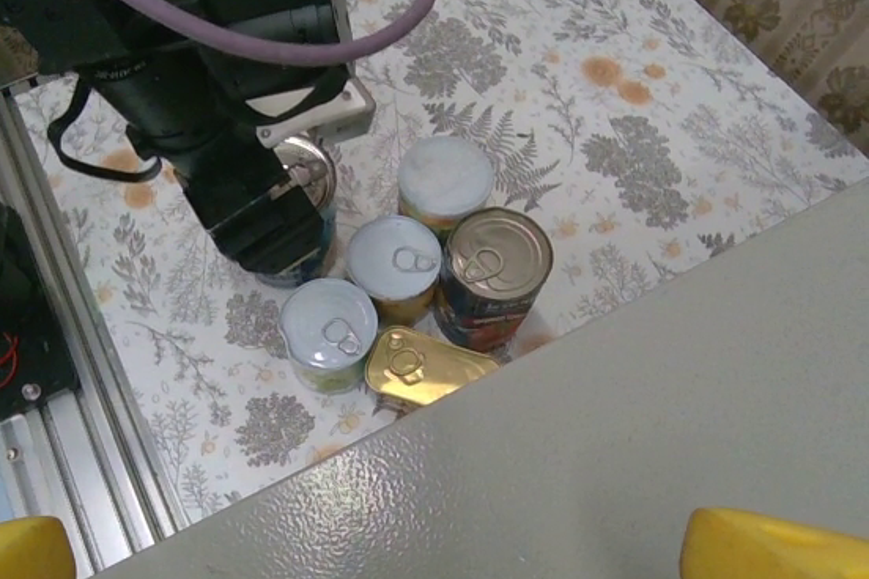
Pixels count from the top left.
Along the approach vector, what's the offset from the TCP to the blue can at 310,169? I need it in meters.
0.381

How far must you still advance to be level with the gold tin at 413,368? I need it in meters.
0.326

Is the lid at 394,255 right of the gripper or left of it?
right

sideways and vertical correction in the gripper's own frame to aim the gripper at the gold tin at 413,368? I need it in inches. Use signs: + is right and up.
(1.3, -6.5)

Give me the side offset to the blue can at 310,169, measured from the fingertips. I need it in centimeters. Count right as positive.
-4.1

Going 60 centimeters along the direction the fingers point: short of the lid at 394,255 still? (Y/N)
N.

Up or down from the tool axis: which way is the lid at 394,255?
down

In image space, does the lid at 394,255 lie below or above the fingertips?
Above.

